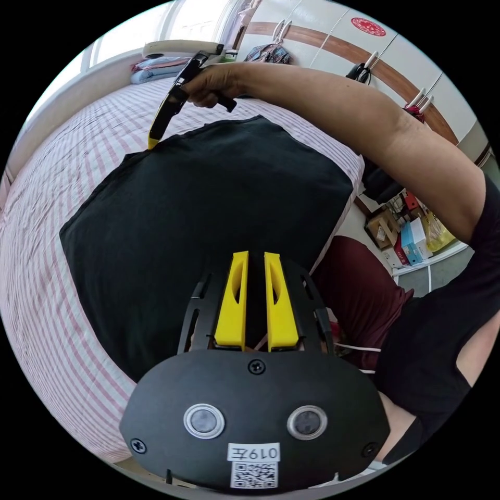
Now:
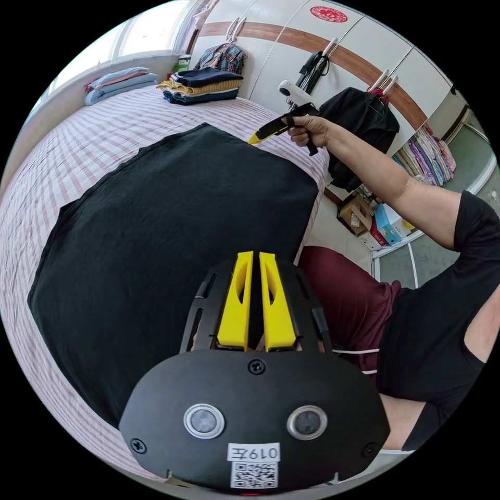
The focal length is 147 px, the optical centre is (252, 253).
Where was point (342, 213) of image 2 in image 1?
[370, 225]
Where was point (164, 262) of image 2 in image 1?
[228, 211]
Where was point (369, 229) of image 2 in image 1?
[393, 245]
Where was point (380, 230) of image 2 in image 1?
[404, 248]
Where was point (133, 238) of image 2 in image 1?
[201, 189]
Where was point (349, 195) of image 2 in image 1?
[379, 208]
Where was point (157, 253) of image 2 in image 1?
[222, 203]
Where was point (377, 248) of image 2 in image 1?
[398, 266]
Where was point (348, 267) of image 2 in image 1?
[372, 260]
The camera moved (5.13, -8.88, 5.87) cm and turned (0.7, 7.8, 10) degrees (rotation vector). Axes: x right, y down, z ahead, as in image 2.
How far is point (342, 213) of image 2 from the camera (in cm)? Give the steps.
In image 1: (370, 225)
Lens distortion: too large to triangulate
Depth by eye ≈ 207.4 cm
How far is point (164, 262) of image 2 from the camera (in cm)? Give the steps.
In image 1: (228, 211)
Lens distortion: too large to triangulate
Depth by eye ≈ 23.5 cm
